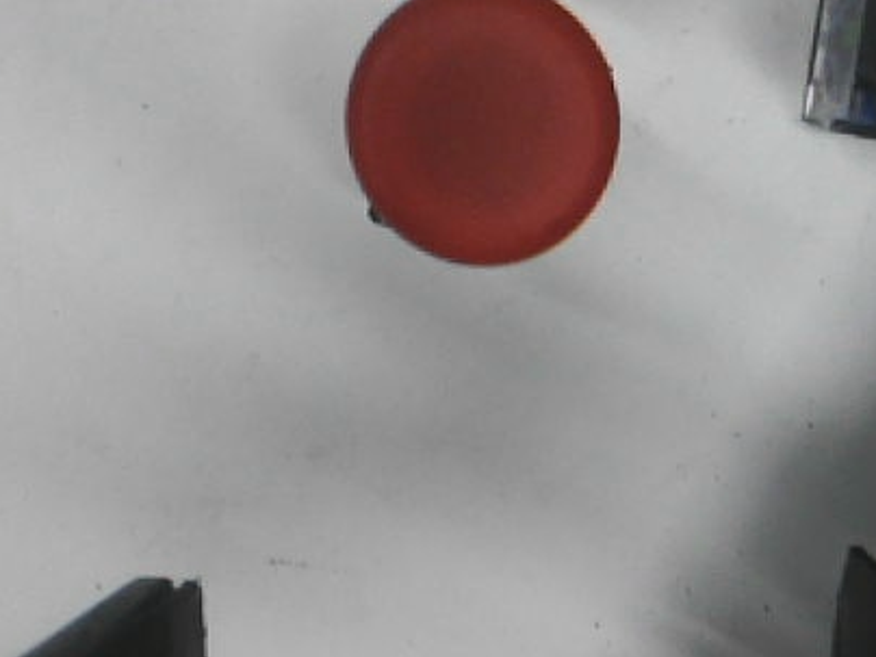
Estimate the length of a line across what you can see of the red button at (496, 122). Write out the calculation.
Physical span ≈ 3.8 cm
Edges: (348, 122), (619, 122)
Span in pixels = 619 − 348 = 271 px
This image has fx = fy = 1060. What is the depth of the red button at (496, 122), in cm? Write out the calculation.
Distance from the camera = focal length × physical span / span in pixels = 1060 × 3.8 / 271 = 14.9 cm
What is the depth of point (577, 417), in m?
0.238
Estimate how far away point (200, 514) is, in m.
0.234
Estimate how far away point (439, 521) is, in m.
0.240
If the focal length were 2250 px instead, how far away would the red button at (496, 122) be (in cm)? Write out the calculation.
Distance from the camera = focal length × physical span / span in pixels = 2250 × 3.8 / 271 = 31.5 cm
